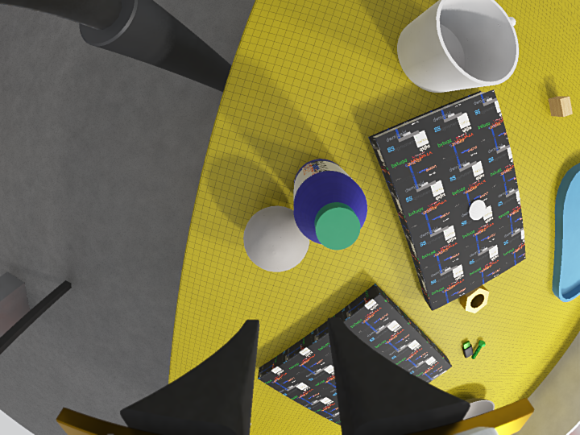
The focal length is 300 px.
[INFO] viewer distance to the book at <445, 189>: 29.5 cm.
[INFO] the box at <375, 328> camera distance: 35.7 cm.
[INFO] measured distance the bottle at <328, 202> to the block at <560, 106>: 37.0 cm.
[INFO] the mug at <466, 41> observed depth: 25.0 cm.
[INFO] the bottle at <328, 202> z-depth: 20.5 cm.
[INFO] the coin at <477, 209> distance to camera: 29.9 cm.
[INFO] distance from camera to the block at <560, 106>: 25.9 cm.
